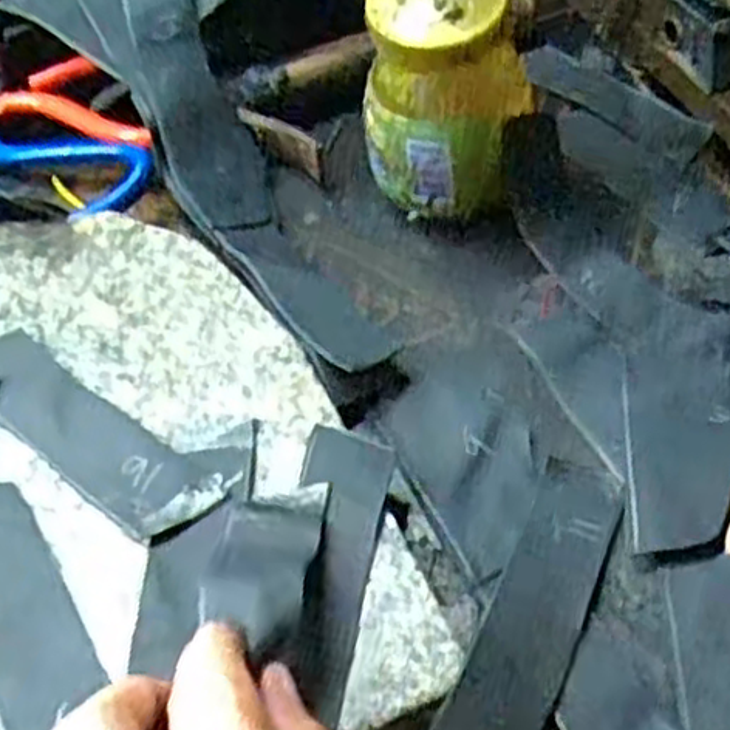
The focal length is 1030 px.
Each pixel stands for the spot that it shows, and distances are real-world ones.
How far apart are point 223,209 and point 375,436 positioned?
0.14m

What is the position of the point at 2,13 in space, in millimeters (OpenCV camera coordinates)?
(-164, -162, 502)

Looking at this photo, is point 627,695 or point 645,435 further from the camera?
point 645,435

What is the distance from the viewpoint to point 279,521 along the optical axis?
33.2cm

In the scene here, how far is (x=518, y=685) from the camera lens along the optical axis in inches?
11.89

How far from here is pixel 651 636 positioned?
31.3cm

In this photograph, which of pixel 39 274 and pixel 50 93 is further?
pixel 50 93

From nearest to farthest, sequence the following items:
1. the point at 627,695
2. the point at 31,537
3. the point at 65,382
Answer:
the point at 627,695, the point at 31,537, the point at 65,382

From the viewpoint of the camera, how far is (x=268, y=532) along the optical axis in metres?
0.33

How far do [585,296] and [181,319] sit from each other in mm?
159

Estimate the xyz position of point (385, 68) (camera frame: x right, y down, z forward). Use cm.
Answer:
(0.9, -11.8, 41.4)

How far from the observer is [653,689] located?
0.30 m

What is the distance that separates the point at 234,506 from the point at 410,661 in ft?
0.26

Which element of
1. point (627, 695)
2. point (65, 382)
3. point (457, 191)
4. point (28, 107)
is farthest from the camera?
point (28, 107)

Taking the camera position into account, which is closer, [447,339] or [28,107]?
[447,339]

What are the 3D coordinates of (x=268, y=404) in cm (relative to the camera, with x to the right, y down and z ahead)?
(-3.2, 1.4, 37.2)

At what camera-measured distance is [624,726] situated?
29.7 centimetres

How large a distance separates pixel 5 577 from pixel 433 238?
21.3 centimetres

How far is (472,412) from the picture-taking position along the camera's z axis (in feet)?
1.24

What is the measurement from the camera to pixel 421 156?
42.0 cm

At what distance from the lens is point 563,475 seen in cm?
35.2
